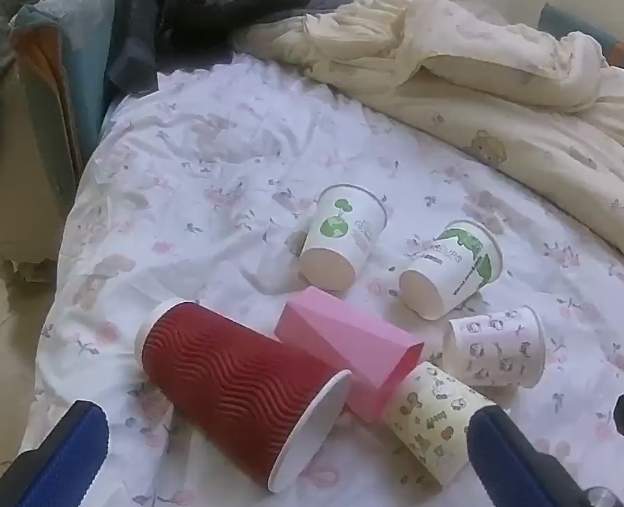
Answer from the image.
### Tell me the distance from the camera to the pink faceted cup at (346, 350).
About 10.7 inches from the camera.

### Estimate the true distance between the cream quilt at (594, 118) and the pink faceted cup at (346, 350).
About 29.2 inches apart.

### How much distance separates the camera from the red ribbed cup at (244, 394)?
That's 8.6 inches.

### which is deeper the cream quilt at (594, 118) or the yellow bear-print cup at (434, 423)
I'd go with the cream quilt.

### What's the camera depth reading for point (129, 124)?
Close to 20.0 inches.

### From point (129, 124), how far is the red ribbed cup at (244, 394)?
Estimated: 17.1 inches.

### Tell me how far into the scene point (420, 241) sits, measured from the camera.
It's 17.8 inches away.

